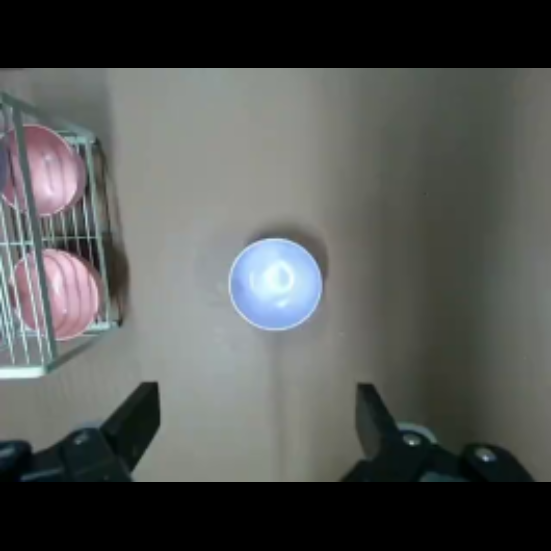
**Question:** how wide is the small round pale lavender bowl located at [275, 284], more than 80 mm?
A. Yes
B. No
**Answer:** A

